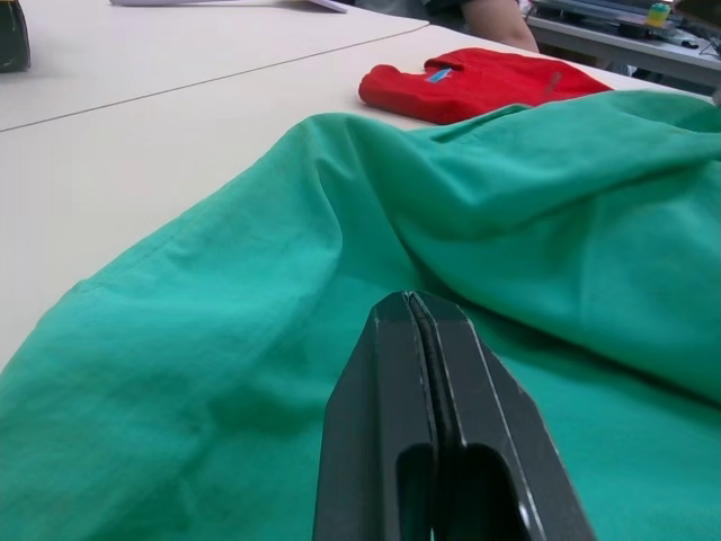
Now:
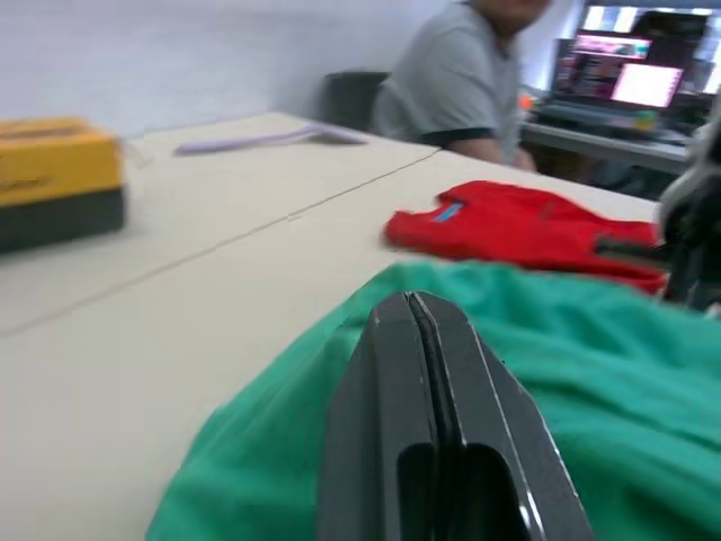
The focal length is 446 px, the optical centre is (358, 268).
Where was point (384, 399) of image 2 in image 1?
on the gripper
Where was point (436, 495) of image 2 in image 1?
on the gripper
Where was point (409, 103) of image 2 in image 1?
out of view
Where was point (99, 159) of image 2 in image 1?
out of view
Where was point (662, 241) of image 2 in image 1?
out of view
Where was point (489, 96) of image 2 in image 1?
out of view
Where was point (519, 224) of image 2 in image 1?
[519, 93]
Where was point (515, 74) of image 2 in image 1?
out of view
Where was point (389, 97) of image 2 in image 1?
out of view
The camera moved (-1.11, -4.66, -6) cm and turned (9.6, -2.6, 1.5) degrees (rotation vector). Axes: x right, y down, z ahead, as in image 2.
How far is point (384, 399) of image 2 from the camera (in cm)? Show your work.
Same point in image 1: it moves with the camera, so can't triangulate
Estimated depth ≈ 6.3 cm
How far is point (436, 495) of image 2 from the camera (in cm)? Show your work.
Same point in image 1: it moves with the camera, so can't triangulate
Estimated depth ≈ 6.1 cm
